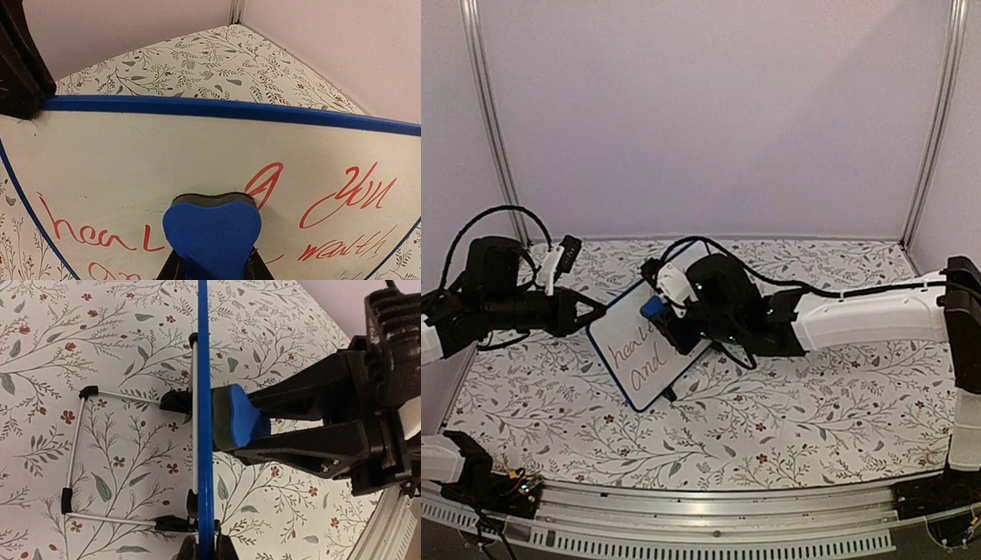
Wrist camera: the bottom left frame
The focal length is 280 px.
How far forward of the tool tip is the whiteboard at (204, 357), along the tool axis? Around 6.7 centimetres.
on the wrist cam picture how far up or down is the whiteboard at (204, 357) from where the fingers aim 5.0 centimetres up.
